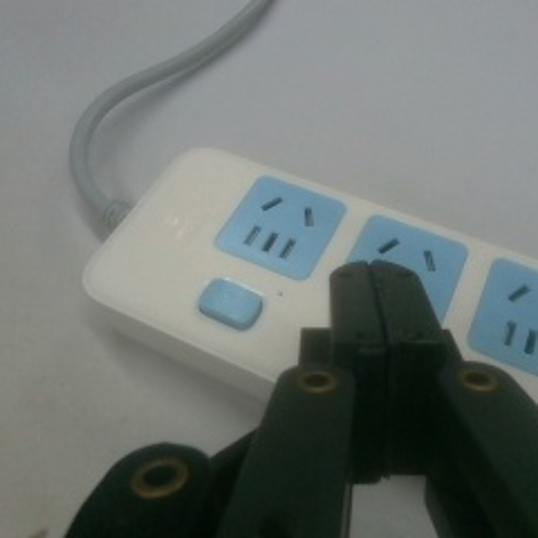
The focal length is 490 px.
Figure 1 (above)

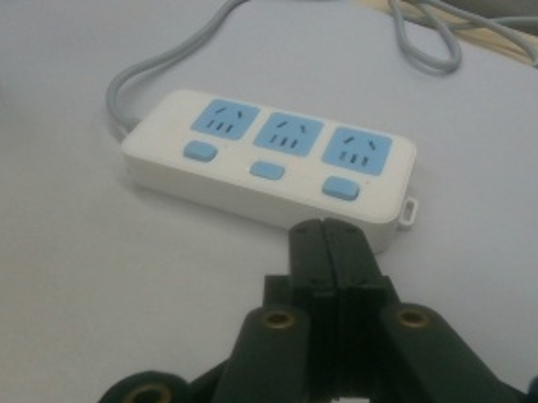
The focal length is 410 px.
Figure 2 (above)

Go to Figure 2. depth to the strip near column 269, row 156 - 0.232 m.
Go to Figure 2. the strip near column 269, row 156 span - 0.174 m.
